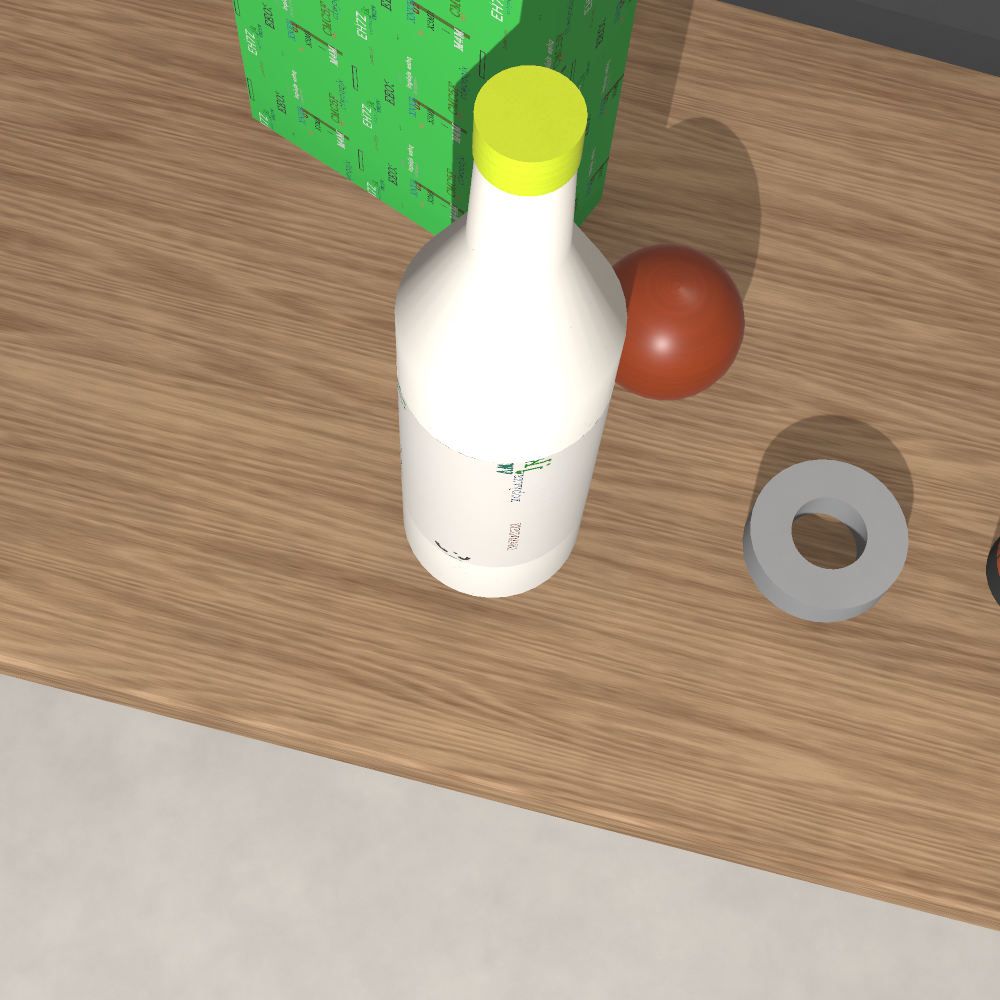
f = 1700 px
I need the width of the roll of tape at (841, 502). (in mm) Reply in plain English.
The breadth of the roll of tape at (841, 502) is about 66 millimetres.
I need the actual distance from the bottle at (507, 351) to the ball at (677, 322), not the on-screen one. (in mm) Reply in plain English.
The straight-line distance between the bottle at (507, 351) and the ball at (677, 322) is 189 millimetres.
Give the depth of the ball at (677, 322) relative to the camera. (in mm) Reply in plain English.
The ball at (677, 322) lies at roughly 693 millimetres from the camera.
